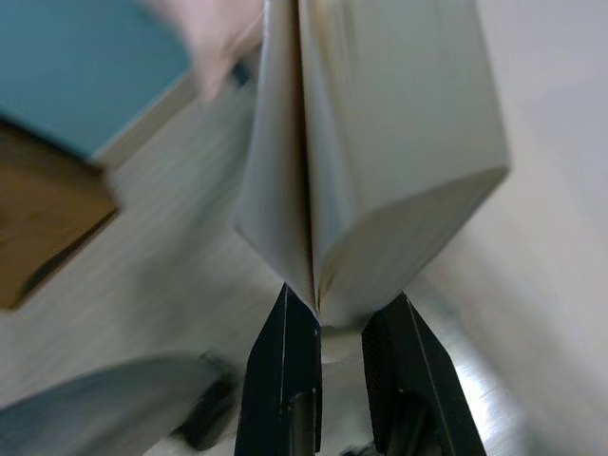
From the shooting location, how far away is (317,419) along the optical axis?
0.221 feet

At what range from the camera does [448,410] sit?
6.3 centimetres

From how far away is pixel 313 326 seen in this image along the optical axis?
0.243 ft

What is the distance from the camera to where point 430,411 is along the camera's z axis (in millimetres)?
63

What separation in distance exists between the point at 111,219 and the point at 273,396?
105.7 cm

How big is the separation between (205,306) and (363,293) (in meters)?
0.857

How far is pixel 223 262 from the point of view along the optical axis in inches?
34.65

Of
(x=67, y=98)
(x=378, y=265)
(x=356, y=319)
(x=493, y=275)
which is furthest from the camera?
(x=67, y=98)

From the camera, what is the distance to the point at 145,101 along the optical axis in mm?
942

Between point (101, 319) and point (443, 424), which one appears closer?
point (443, 424)

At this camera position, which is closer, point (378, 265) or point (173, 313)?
point (378, 265)

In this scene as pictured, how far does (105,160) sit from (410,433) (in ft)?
3.593

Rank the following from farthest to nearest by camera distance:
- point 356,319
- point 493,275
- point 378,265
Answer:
point 493,275, point 356,319, point 378,265

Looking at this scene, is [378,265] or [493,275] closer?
[378,265]

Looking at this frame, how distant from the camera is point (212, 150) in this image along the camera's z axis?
943 mm

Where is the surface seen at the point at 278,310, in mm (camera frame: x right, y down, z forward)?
(-5, 17, 77)

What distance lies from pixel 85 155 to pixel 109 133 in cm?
8.5

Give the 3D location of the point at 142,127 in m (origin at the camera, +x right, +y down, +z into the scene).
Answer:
(-0.416, -0.248, 0.980)

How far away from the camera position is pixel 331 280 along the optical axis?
6.3cm

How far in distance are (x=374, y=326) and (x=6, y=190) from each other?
3.115 ft

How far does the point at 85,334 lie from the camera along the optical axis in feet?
3.101

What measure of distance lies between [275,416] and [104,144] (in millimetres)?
1071

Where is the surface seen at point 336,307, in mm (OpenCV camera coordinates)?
(6, 16, 73)
